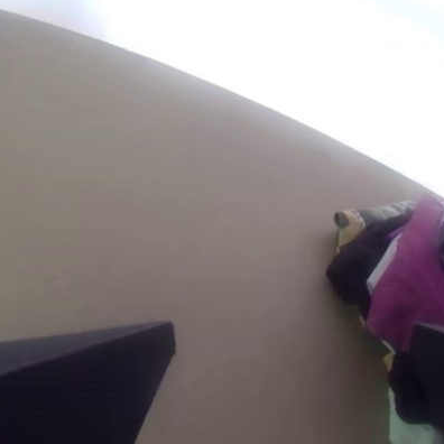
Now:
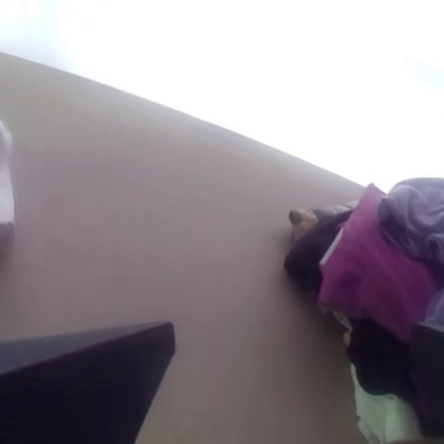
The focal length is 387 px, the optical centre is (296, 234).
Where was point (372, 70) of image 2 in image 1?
[429, 52]
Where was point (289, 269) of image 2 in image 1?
[332, 279]
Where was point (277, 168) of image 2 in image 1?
[322, 156]
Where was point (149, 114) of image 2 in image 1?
[184, 88]
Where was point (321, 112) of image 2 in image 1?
[369, 91]
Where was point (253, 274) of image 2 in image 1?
[293, 280]
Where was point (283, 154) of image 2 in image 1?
[329, 139]
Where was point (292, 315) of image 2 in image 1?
[331, 329]
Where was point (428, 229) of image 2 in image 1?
out of view
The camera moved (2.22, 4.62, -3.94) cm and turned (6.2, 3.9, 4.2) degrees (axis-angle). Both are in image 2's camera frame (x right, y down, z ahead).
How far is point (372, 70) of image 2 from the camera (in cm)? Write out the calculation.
Match in image 1: (429, 52)
Lens distortion: too large to triangulate
Depth: about 66.3 cm
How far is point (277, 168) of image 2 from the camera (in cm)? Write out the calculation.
Match in image 1: (322, 156)
Lens distortion: small
Without the rotation = (322, 156) rotated by (-6.2, -3.9, -4.2) degrees = (291, 198)
Shift in y = 198 - 168 = 30 px
Pixels from centre = 198 - 234 = -36 px
Depth = (focal length * move down - pixels from centre * move ahead) / shift = (387 * 4.62 - (-36) * (-3.94)) / 30 = (1787.94 - 141.84) / 30 = 1646.1 / 30 = 54.9 cm
